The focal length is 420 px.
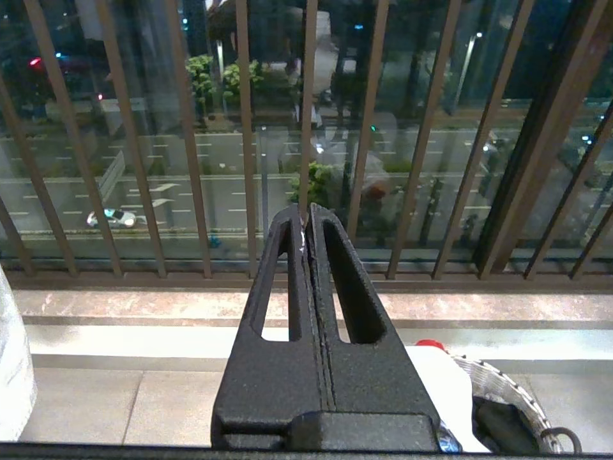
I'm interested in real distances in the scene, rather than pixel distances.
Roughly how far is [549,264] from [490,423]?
1.804ft

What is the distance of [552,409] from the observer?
1251 mm

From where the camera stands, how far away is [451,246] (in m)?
1.157

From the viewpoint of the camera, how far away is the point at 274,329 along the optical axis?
1169 millimetres

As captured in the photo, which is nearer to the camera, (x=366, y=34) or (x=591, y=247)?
(x=366, y=34)

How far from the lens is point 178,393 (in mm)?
1195

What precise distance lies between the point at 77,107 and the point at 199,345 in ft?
2.409

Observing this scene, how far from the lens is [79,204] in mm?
998

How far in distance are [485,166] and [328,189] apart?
367 millimetres

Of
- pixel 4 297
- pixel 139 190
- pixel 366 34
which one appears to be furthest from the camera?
pixel 139 190

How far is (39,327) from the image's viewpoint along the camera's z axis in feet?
3.755

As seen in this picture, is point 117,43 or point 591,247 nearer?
point 117,43

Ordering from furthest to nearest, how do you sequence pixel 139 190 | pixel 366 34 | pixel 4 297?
pixel 139 190 > pixel 366 34 > pixel 4 297

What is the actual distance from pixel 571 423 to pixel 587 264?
443 millimetres

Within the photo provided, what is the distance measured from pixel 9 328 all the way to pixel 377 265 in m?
0.872

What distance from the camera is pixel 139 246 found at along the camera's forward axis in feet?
3.603

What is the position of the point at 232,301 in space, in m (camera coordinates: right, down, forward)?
(-0.208, 0.196, 1.128)

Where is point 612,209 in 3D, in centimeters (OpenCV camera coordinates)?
(73.3, -4.8, 108.8)

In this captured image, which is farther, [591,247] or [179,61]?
[591,247]

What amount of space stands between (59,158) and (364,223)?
74.9cm

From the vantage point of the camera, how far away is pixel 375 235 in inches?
44.23

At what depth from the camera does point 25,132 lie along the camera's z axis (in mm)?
867

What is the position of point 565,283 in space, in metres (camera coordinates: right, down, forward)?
(0.695, 0.145, 1.206)
